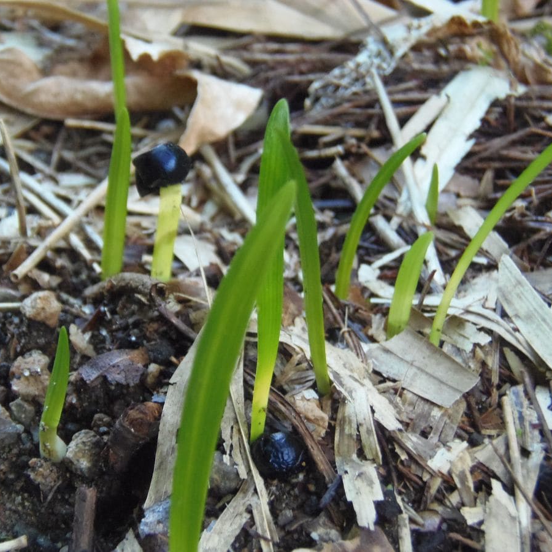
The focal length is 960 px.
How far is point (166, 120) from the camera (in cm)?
18.0
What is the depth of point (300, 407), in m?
0.119
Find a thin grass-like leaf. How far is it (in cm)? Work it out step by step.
Location: (274, 270)
Edge pixels: (256, 438), (283, 99)
Size in pixels = √((283 − 256)² + (438 − 99)²) = 340 px
Actual size ≈ 3.8 cm
Depth = focal length × actual size ÷ size in pixels = 960 × 3.8 ÷ 340 = 10.7 cm
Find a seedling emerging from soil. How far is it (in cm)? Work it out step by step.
Location: (271, 287)
Edge pixels: (253, 441), (286, 102)
Size in pixels = √((286 − 253)² + (441 − 102)²) = 341 px
Actual size ≈ 3.8 cm
Depth = focal length × actual size ÷ size in pixels = 960 × 3.8 ÷ 341 = 10.7 cm
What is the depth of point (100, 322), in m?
0.135
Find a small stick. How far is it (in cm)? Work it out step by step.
Location: (15, 179)
Edge pixels: (0, 118), (27, 236)
Size in pixels = √((27 − 0)² + (236 − 118)²) = 121 px
Actual size ≈ 1.8 cm
Depth = focal length × actual size ÷ size in pixels = 960 × 1.8 ÷ 121 = 14.3 cm
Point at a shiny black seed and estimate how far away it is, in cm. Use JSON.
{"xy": [161, 168], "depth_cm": 12.5}
